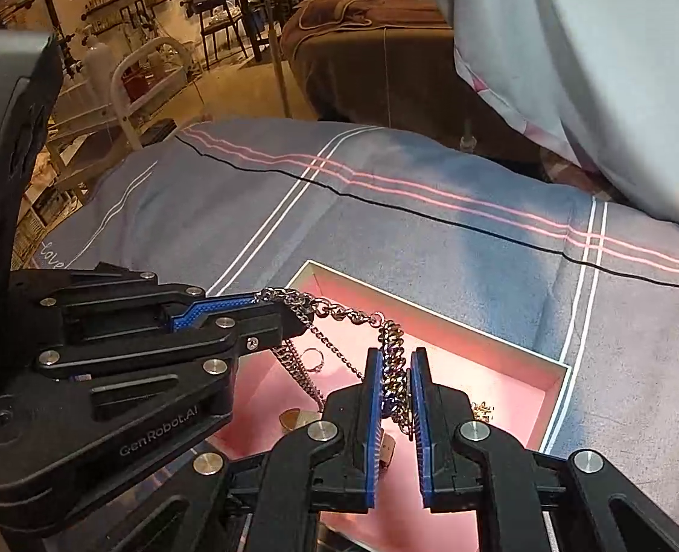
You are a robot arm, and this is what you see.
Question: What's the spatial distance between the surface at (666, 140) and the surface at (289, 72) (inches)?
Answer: 46.4

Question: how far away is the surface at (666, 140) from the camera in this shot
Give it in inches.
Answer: 9.2

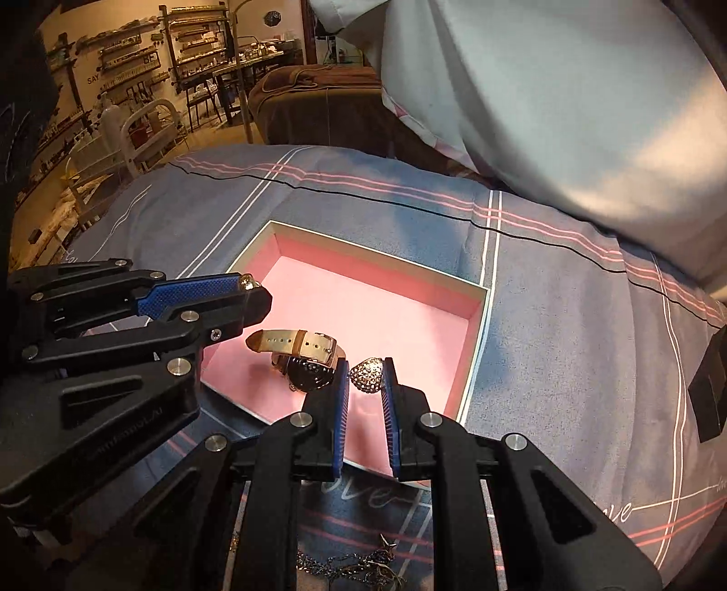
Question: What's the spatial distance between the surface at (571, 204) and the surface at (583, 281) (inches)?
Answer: 5.2

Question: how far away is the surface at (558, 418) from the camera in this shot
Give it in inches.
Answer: 7.1

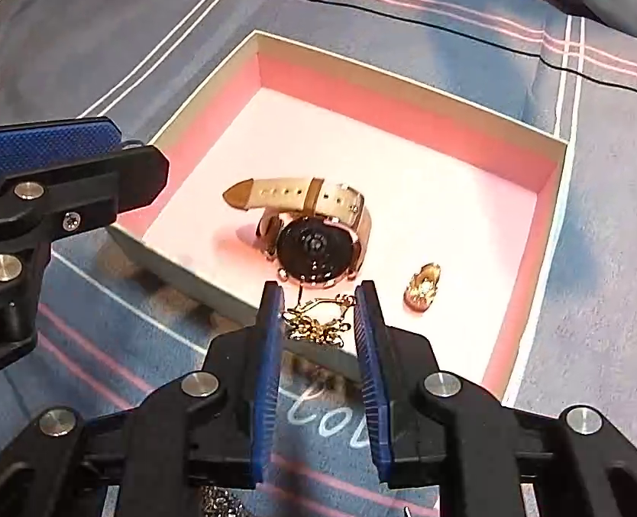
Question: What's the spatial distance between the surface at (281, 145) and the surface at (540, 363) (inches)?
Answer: 7.8

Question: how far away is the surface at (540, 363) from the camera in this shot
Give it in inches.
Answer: 8.8

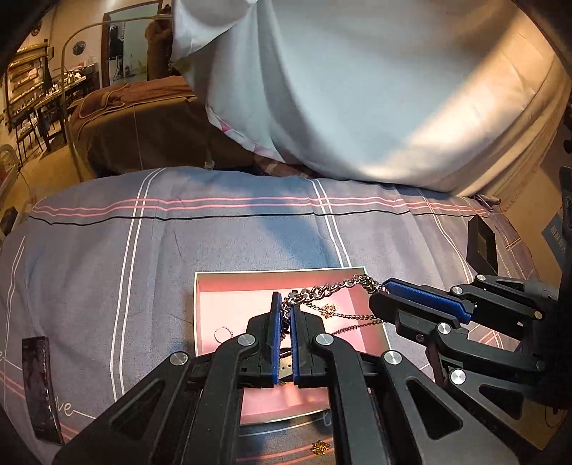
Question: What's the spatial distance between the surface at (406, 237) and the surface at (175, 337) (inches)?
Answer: 16.2

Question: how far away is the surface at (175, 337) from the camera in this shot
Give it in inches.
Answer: 8.1

